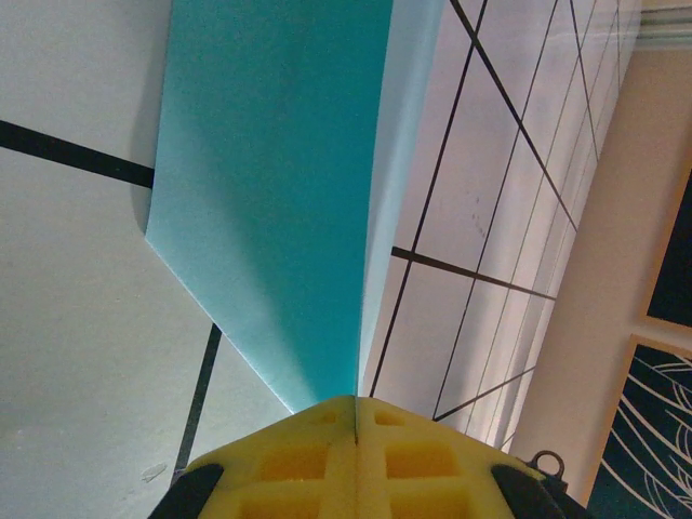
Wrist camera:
**Could you estimate how far the point at column 547, row 247 is from the camera?
1. 454 mm
2. 267 mm**
1

**From the camera's point of view, which is nearer: the point at column 377, row 375 or the point at column 624, row 39?
1. the point at column 377, row 375
2. the point at column 624, row 39**
1

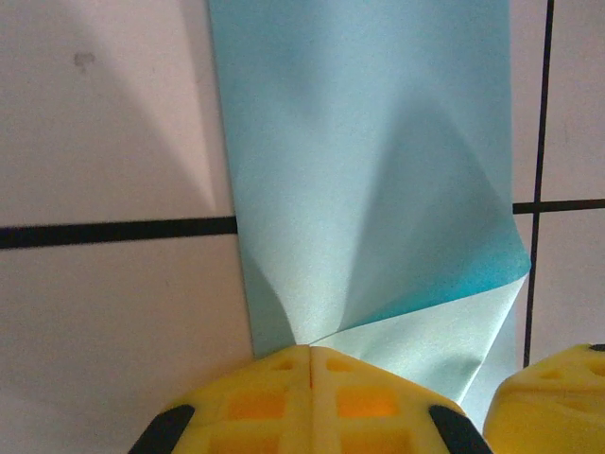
**Could you estimate how far the point at column 273, row 238 is from the camera?
1. 168 mm
2. 87 mm**
2

**From the camera's point of view, which is nearer: the point at column 412, row 182 or the point at column 117, row 237?
1. the point at column 412, row 182
2. the point at column 117, row 237**
2

